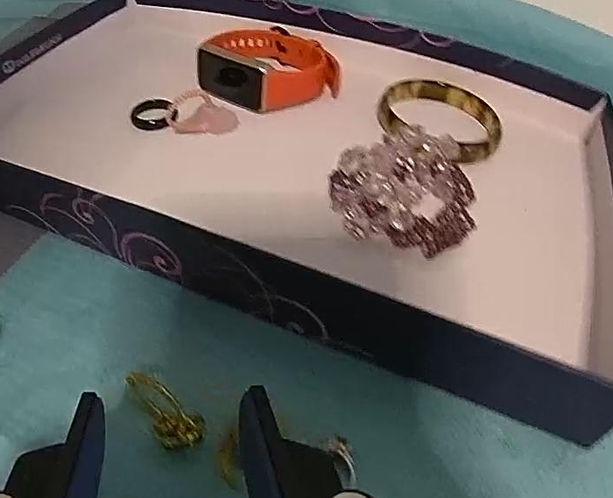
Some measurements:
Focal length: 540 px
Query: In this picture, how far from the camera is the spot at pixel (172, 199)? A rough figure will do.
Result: 202 mm
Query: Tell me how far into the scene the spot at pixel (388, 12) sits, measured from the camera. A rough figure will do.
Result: 327 mm
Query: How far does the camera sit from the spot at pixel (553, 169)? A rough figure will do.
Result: 241 mm
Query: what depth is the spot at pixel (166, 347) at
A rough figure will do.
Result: 156 mm
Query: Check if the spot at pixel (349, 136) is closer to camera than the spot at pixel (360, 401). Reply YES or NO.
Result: NO
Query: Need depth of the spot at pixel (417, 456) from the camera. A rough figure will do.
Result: 140 mm
